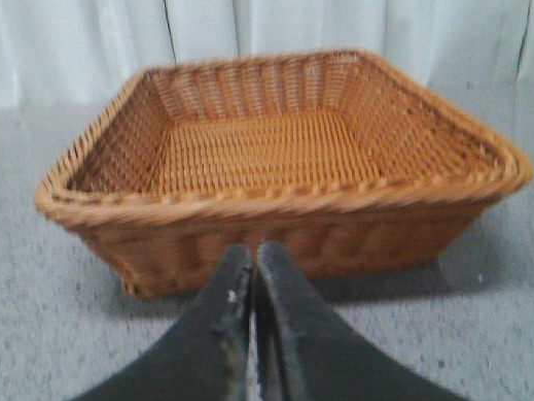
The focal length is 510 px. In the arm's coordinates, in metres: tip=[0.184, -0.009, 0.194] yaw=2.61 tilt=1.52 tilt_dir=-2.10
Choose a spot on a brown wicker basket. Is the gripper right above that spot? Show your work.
Brown wicker basket: at (318, 152)
Going straight down, the gripper lands: below the picture
Offset right in the picture ≈ 0.061 m
Offset up in the picture ≈ 0.295 m
Picture right, in the arm's axes = (cos(yaw), sin(yaw)) = (cos(2.61), sin(2.61)) = (-0.862, 0.507)
Picture up, in the arm's axes = (-sin(yaw), cos(yaw)) = (-0.507, -0.862)
Move = offset right × picture right + offset up × picture up = 0.061 × (-0.862, 0.507) + 0.295 × (-0.507, -0.862) = (-0.202, -0.223) m
Goal = tip + move = (0.184, -0.009) + (-0.202, -0.223) = (-0.018, -0.232) m
Distance to move = √((-0.202)² + (-0.223)²) = 0.301 m
Lined up (within 0.02 m)? 0.301 ≥ 0.02, so no
